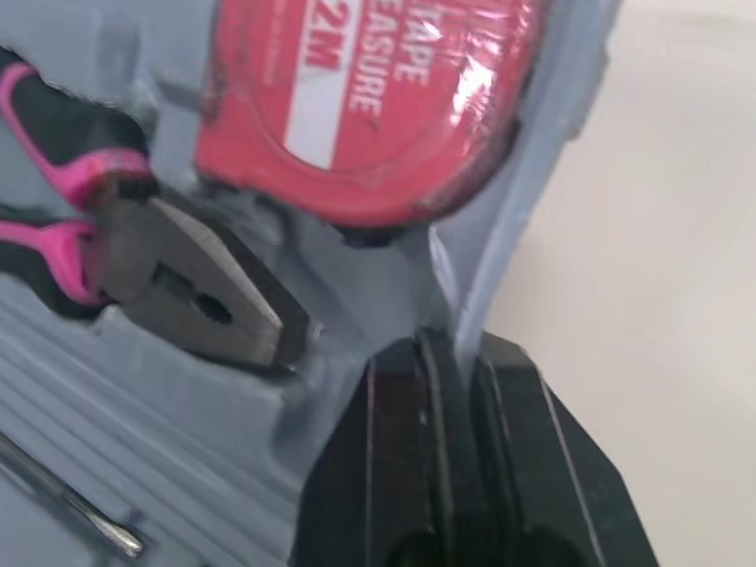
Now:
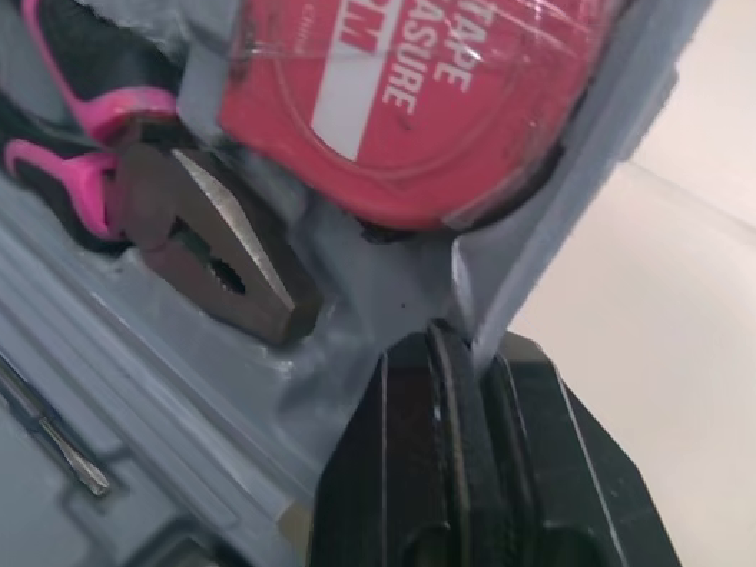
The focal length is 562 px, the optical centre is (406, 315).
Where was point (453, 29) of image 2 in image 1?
moved
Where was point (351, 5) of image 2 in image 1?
moved
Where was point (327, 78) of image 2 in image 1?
moved
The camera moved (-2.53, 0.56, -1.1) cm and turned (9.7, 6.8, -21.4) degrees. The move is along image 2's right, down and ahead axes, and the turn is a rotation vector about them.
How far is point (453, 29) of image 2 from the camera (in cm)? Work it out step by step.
Match in image 1: it moved, so can't triangulate
Depth: about 6.8 cm
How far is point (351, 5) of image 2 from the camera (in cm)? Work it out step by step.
Match in image 1: it moved, so can't triangulate
Depth: about 7.3 cm
